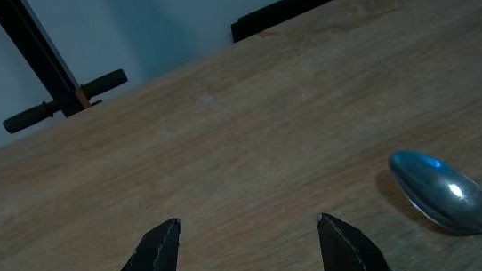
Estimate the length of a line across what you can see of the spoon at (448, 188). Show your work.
Physical span: about 3.3 cm
Edges: (429, 218), (460, 172)
Apparent span = sqrt((460 - 429)^2 + (218 - 172)^2) = 55 px
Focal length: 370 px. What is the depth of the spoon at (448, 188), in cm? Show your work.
Distance = focal length * physical span / apparent span = 370 * 3.3 / 55 = 22.2 cm
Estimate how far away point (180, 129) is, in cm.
33.9
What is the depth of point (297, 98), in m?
0.328
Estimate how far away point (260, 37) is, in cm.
41.8
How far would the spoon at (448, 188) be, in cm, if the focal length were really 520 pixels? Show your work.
Distance = focal length * physical span / apparent span = 520 * 3.3 / 55 = 31.2 cm
